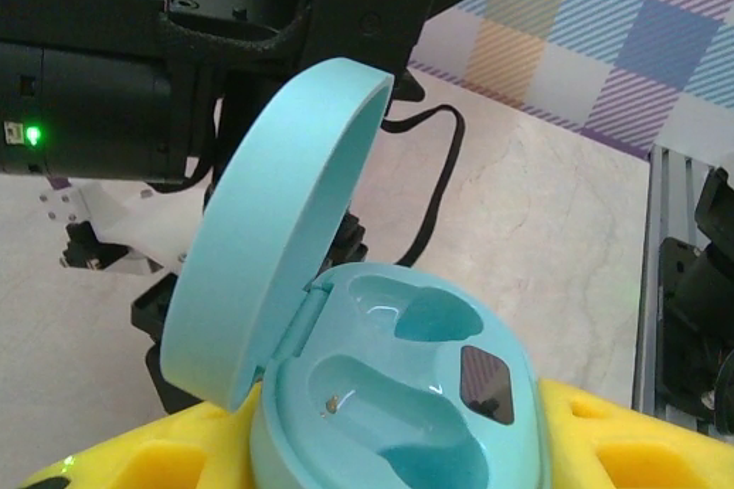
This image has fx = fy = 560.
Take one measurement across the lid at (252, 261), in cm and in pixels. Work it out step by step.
Real span ≈ 4.7 cm
Opposite edges: (193, 391), (344, 60)
Span in the image = √((344 - 193)² + (391 - 60)²) = 364 px
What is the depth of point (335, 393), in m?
0.07
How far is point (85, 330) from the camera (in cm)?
33.1
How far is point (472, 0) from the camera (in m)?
0.71
